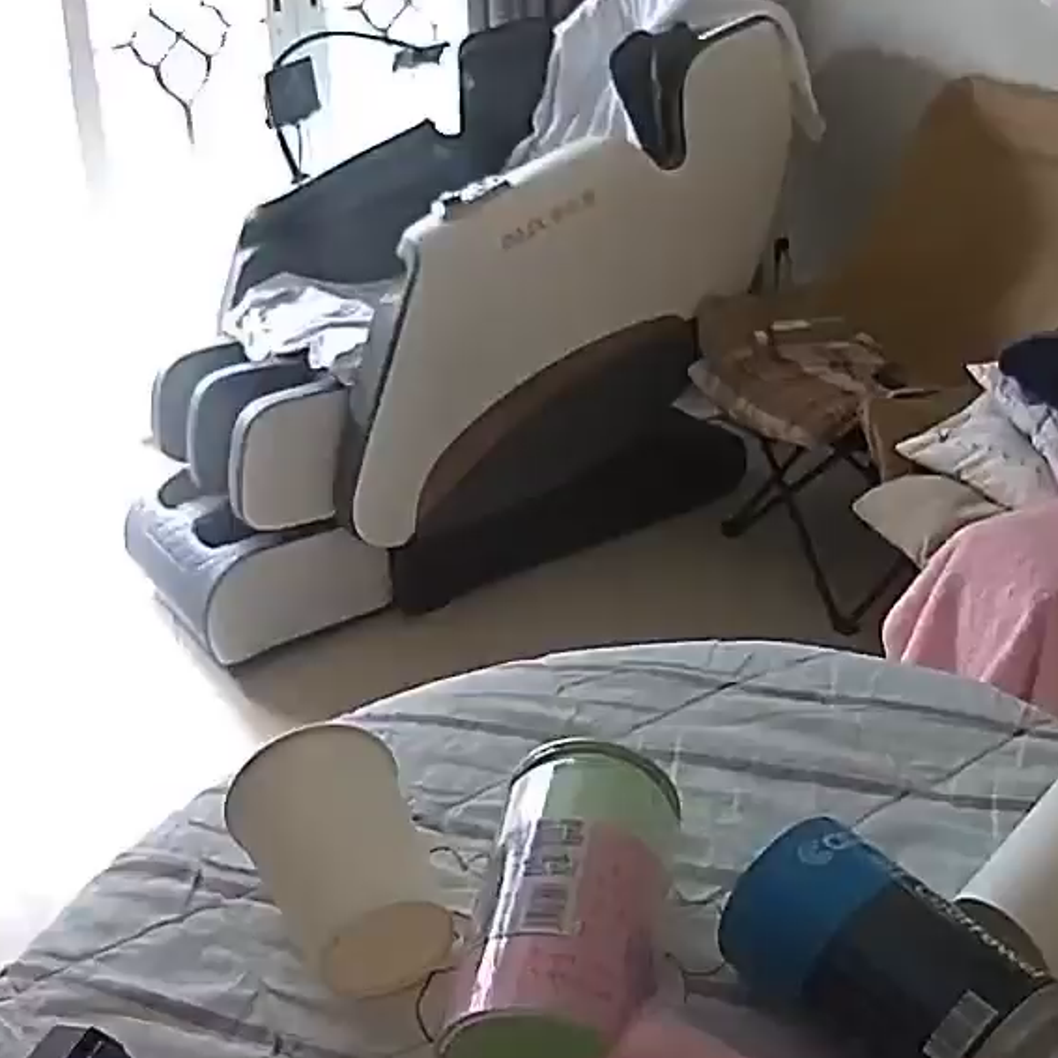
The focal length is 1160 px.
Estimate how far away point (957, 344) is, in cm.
190.5
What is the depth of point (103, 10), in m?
2.180
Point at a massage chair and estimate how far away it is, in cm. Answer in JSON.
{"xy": [485, 371], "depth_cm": 177.1}
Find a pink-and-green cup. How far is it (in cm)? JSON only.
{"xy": [559, 950], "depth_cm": 35.0}
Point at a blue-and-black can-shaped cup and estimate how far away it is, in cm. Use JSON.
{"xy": [896, 978], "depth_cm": 34.8}
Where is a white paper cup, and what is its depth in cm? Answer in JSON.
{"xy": [344, 866], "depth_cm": 40.0}
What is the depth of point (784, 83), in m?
1.942
